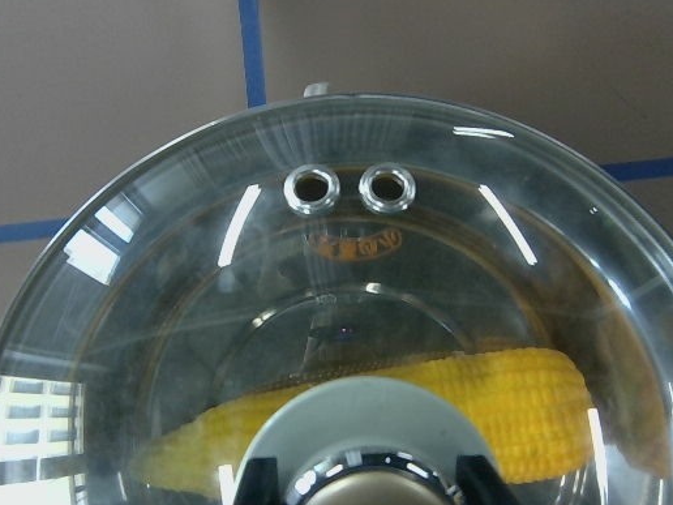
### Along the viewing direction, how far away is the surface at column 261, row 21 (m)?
0.328

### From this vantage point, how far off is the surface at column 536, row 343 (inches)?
9.1

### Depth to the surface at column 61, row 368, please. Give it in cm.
19.4

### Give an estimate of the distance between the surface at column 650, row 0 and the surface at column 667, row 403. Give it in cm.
23.4

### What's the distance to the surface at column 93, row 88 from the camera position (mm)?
326

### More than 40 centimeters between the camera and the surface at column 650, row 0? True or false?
false

